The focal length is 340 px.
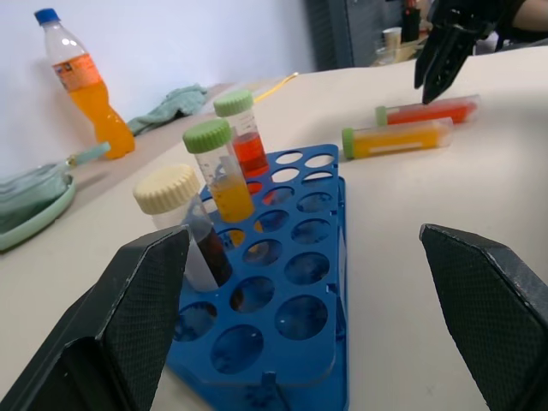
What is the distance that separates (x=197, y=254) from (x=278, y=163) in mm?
188

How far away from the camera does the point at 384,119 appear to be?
0.428 meters

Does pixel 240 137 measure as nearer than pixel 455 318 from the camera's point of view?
No

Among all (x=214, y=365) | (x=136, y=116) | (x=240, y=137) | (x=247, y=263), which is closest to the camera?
(x=214, y=365)

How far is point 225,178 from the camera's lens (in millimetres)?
245

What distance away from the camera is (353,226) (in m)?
0.298

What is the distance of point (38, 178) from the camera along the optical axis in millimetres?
529

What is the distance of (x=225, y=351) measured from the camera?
169mm

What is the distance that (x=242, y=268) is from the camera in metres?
0.211

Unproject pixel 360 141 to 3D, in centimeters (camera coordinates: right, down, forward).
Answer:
(9.9, -7.3, 38.8)

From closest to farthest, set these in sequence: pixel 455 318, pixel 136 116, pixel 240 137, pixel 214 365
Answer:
pixel 455 318, pixel 214 365, pixel 240 137, pixel 136 116

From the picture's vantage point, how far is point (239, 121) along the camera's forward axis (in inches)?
11.82

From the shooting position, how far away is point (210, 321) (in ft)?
0.633

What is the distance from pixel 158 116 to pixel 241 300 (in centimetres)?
67.2

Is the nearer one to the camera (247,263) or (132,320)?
(132,320)

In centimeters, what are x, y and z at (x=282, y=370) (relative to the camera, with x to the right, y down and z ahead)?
(0.4, 7.2, 14.8)

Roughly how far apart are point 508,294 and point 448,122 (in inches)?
14.14

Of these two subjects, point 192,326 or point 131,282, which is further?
point 192,326

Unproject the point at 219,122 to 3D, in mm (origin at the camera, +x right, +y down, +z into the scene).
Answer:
(-38, -59, 239)

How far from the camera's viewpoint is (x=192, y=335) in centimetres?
18.6

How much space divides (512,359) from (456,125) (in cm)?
39.2

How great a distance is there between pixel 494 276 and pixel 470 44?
1.240 feet

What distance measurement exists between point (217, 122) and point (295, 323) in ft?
0.476
